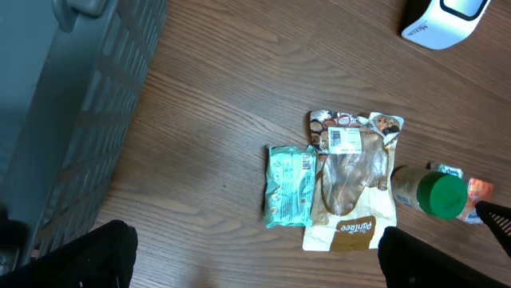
To hold on to the jar with a single half-width crop, which side should I cut away, left or right?
(a) left
(b) right

(a)

Which side of the jar, left or right, should a spoon go if it must sit between the jar and the pale green packet at <291, 161> in the picture?
(a) right
(b) left

(b)

